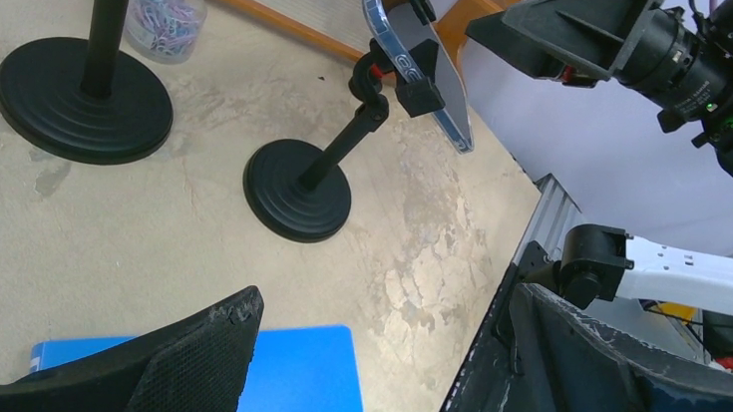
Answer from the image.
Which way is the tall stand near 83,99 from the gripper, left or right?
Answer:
left
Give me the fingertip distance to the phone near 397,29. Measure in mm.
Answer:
157
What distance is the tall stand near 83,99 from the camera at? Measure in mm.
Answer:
327
